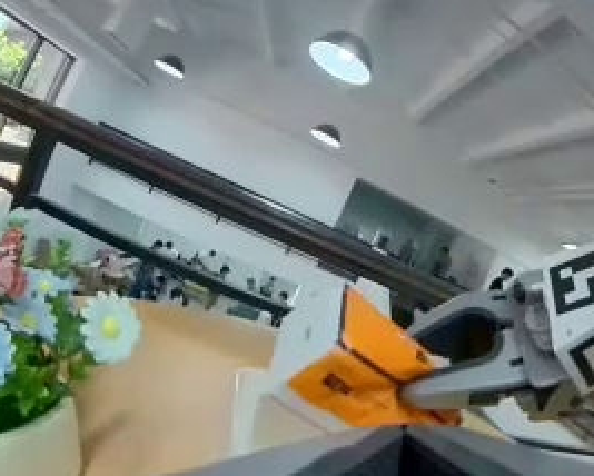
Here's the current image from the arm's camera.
### If you stretched a string from the point at 103,392 straight to the point at 263,167, how long would it be?
5.61 metres

### I need to know: is the point at 212,116 nearer the camera than the point at 541,14 is? Write 1 for yes and 0 for no.
0

### How far does the camera sit from the point at 523,92?
3.18 metres

### In this photo, does the point at 450,121 lie less than 10 metres from the point the shot was taken from? Write 1 for yes and 0 for no.
1

### Give the depth of the point at 263,167 relative to the camera.
5.77 metres

